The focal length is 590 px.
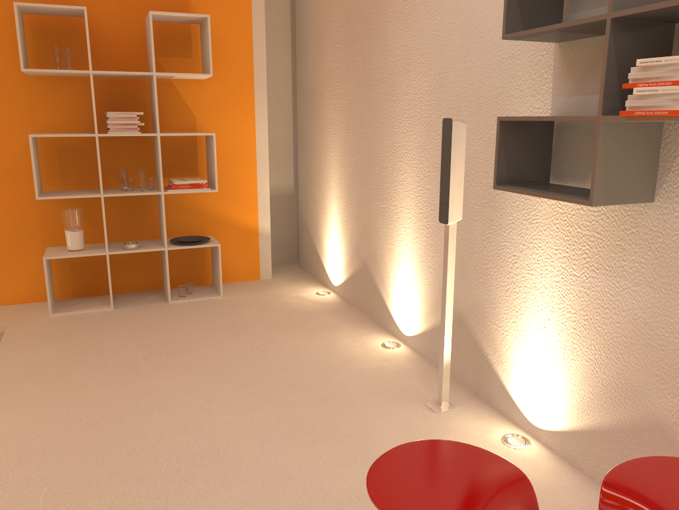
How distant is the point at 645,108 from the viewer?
5.09 ft

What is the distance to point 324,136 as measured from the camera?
449cm

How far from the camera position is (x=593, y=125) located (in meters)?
2.05

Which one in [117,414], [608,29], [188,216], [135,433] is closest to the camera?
[608,29]

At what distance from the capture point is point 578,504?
81.0 inches

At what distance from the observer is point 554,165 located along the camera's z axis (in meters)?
2.24

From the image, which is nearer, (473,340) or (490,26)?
(490,26)

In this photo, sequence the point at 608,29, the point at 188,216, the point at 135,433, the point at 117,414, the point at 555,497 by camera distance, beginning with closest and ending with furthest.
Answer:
1. the point at 608,29
2. the point at 555,497
3. the point at 135,433
4. the point at 117,414
5. the point at 188,216

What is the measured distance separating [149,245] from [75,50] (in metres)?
1.44

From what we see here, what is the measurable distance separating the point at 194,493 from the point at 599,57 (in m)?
2.08

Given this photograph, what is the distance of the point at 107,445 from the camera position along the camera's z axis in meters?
2.42

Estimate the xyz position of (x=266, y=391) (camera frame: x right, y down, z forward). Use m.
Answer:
(-0.36, 0.67, 2.91)

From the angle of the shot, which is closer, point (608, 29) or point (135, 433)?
point (608, 29)

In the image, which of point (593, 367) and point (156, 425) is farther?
point (156, 425)

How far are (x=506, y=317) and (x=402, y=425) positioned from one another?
660 mm

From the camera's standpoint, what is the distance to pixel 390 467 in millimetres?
1494

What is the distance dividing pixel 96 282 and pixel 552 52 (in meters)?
3.60

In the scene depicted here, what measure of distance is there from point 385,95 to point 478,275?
1.33m

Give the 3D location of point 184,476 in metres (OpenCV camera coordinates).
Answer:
(-0.59, 0.83, 2.22)

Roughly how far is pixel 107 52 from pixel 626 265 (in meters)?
3.70

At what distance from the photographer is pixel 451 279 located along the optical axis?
103 inches

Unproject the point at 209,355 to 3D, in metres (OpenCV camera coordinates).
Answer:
(-0.74, 0.57, 3.35)

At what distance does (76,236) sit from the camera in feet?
13.3
